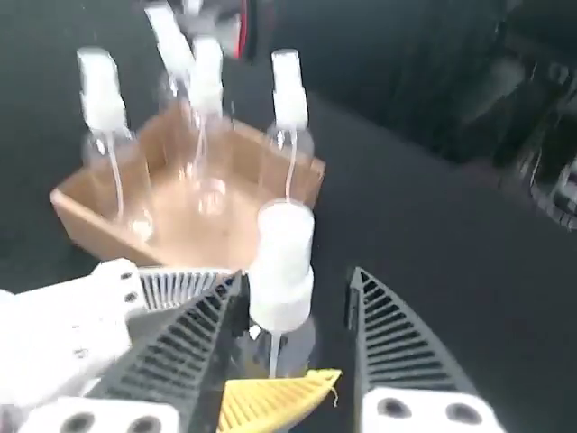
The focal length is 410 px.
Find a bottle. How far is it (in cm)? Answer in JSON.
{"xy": [114, 160], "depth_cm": 27.0}
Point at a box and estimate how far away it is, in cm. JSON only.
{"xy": [227, 247], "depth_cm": 33.2}
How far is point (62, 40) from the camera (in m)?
0.475
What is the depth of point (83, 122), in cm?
40.4
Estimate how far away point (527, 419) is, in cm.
28.3
